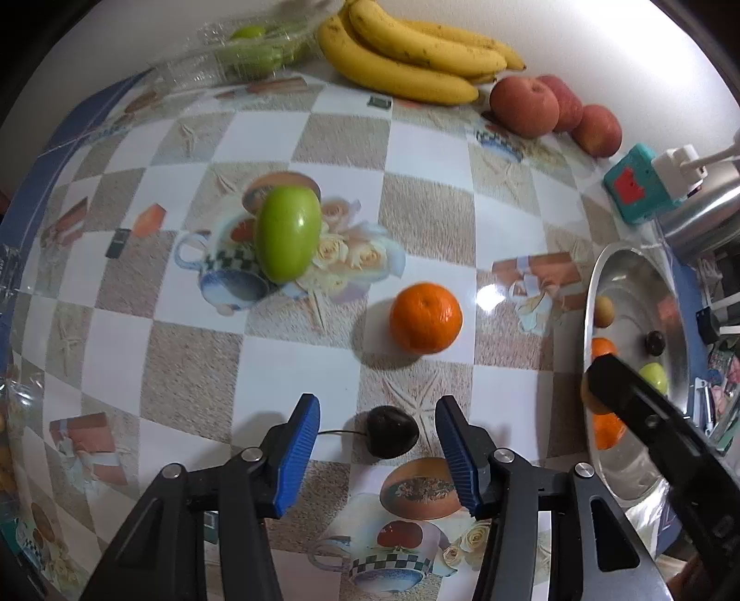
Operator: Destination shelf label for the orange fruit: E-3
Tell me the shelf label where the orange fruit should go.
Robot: The orange fruit should go to shelf E-3.
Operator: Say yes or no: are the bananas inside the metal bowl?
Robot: No, they aren't.
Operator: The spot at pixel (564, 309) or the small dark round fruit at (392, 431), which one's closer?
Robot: The small dark round fruit at (392, 431).
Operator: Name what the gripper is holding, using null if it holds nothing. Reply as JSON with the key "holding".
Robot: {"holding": null}
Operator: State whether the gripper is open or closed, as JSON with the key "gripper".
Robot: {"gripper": "open"}
